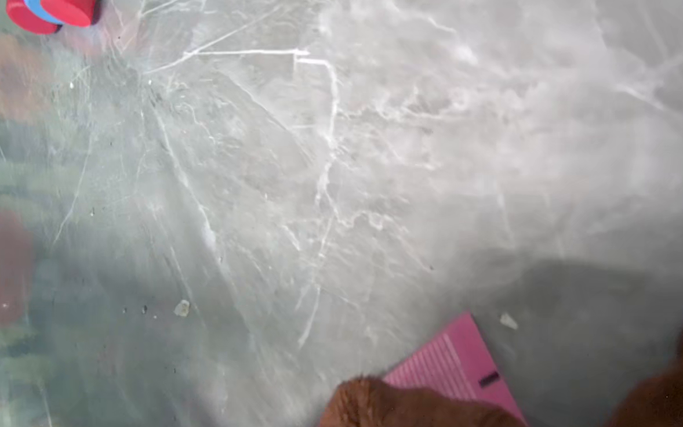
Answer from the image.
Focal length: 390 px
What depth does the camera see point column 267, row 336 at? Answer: Approx. 184 mm.
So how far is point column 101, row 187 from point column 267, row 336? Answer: Approx. 183 mm.
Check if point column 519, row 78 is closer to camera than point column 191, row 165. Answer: Yes.
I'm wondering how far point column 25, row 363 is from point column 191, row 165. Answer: Approx. 234 mm.
